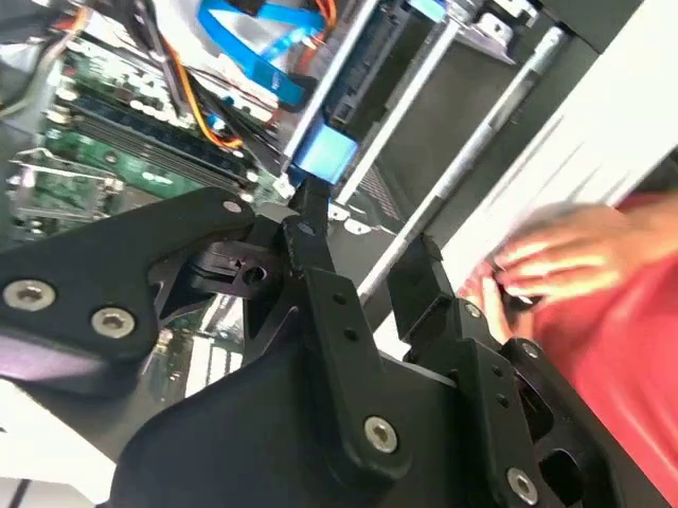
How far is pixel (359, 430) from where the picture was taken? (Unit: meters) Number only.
0.061

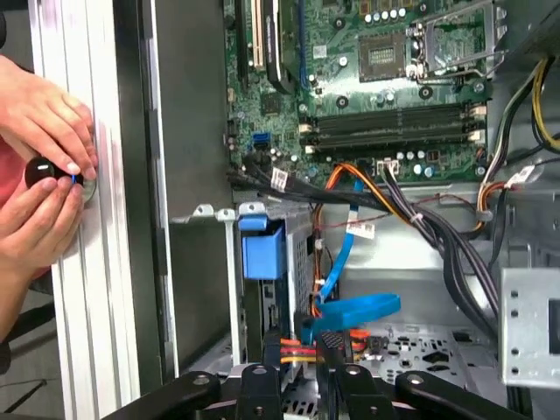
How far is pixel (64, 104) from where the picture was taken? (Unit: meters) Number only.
0.419

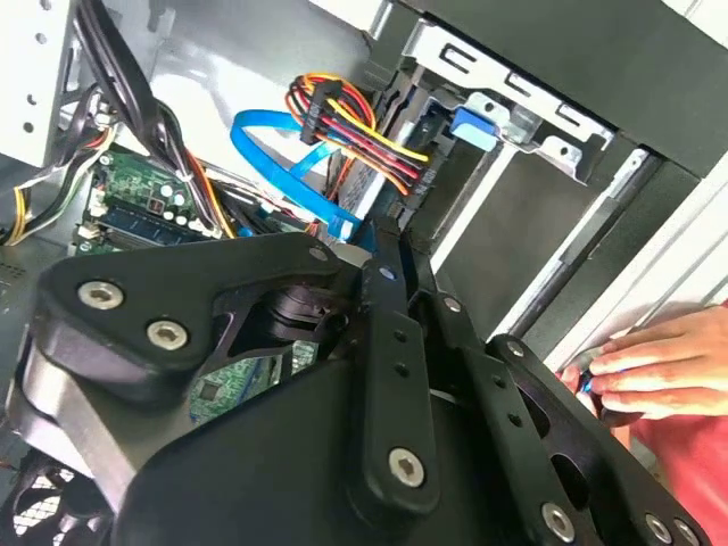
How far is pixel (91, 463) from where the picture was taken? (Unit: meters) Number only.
0.065

